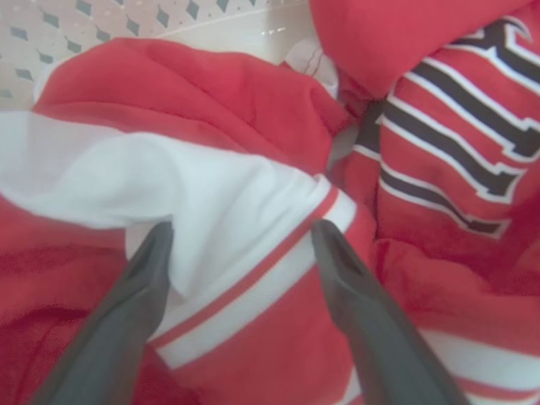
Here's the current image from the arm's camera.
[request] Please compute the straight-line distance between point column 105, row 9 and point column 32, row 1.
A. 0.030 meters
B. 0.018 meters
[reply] A
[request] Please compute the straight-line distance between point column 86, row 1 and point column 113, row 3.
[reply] 0.011 meters
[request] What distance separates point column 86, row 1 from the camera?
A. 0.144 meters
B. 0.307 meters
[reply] A
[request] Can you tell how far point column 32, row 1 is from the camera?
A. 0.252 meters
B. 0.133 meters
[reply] B
